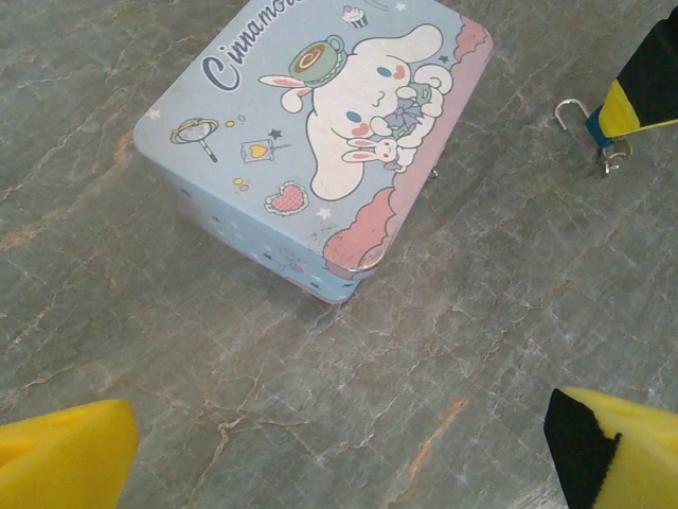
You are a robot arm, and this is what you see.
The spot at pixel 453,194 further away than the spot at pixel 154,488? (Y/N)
Y
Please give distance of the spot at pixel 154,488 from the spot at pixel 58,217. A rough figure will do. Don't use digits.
one hundred sixty-two millimetres
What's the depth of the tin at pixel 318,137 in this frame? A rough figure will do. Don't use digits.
one hundred ninety-nine millimetres
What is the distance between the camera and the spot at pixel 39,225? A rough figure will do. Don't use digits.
two hundred forty-three millimetres
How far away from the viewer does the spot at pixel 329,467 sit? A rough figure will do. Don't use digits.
two hundred twenty millimetres
